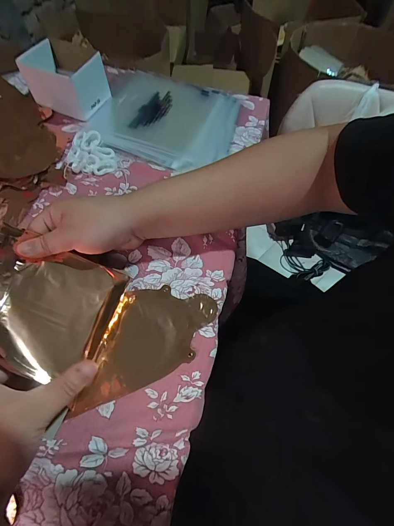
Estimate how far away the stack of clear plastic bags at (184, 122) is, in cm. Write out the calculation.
Edge pixels: (92, 116), (228, 152)
Actual size: about 26.7 cm
Size in pixels = sqrt((228 - 92)^2 + (152 - 116)^2) = 141 px
Focal length: about 280 px
Depth = focal length * actual size / size in pixels = 280 * 26.7 / 141 = 53.0 cm
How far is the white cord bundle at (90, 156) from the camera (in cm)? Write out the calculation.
Edge pixels: (63, 160), (117, 160)
Actual size: about 9.3 cm
Size in pixels = 117 - 63 = 54 px
Depth = focal length * actual size / size in pixels = 280 * 9.3 / 54 = 48.2 cm
